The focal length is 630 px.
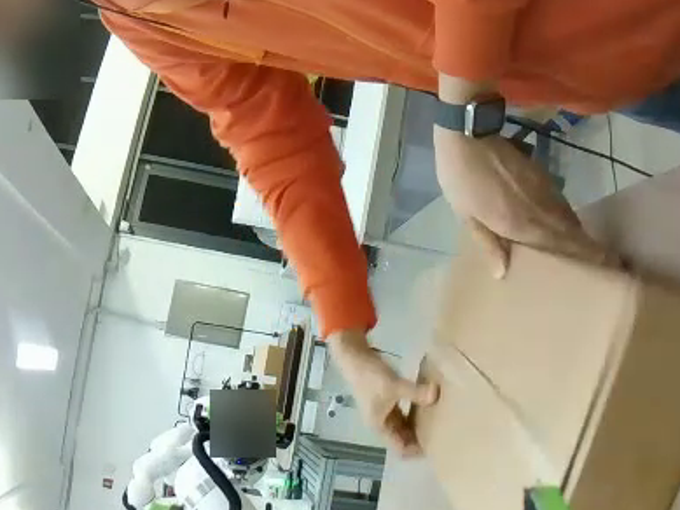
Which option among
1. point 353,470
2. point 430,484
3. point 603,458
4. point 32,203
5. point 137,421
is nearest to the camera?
point 603,458

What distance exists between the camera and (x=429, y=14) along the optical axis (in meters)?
0.502

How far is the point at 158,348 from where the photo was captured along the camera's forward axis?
4.954 m

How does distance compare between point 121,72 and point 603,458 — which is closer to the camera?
point 603,458

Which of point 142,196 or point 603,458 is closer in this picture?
point 603,458

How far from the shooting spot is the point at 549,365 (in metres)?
0.445

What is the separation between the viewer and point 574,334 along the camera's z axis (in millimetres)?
422

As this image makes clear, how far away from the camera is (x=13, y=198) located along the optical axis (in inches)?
118.94

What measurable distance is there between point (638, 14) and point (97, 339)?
16.222 ft

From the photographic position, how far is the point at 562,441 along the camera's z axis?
0.401m

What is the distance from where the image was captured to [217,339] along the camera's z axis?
16.641 ft

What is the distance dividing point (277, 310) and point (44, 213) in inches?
89.55

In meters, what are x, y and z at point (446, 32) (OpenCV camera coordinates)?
(0.081, -0.172, 0.463)

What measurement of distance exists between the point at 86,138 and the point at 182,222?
3.496 ft

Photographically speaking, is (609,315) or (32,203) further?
(32,203)

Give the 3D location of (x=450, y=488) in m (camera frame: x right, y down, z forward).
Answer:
(0.107, 0.222, 0.573)

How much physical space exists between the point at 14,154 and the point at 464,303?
295.8 centimetres

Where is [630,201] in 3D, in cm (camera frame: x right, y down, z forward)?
(27.1, -5.5, 55.3)

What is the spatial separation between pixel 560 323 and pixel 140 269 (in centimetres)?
492.7

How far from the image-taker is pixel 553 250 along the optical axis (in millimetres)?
490

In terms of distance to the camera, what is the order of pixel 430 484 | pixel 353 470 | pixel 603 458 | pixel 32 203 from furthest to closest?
pixel 32 203, pixel 353 470, pixel 430 484, pixel 603 458

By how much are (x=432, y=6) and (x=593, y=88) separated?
21.3 centimetres

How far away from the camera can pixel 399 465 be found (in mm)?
1024
